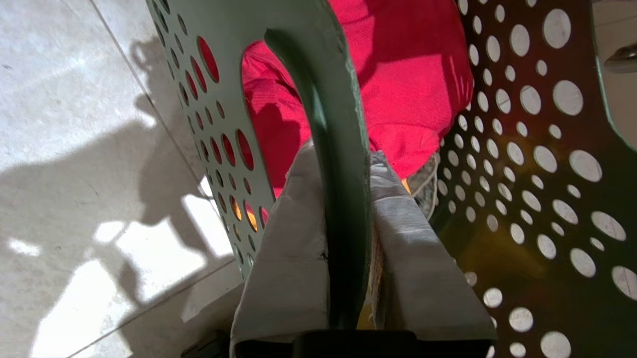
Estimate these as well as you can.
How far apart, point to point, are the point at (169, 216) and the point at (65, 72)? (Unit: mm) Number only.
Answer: 220
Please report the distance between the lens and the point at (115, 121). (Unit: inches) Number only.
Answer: 17.9
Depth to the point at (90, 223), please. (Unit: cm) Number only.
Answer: 45.3
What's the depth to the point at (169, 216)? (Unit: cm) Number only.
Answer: 49.0
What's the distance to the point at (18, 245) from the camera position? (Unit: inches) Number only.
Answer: 16.7
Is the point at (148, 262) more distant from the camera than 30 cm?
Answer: yes
